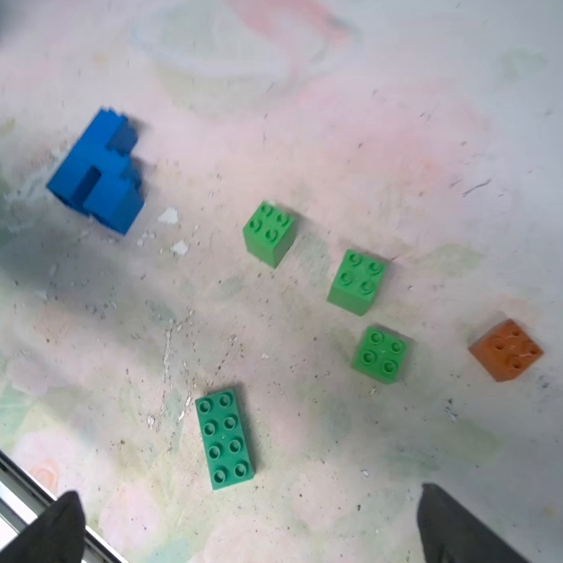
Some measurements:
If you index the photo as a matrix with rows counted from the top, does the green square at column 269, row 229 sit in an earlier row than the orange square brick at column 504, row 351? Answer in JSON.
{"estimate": "yes"}
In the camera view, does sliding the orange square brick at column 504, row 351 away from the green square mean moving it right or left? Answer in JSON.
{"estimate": "right"}
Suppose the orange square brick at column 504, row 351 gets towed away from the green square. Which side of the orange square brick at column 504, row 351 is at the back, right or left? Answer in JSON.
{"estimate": "left"}
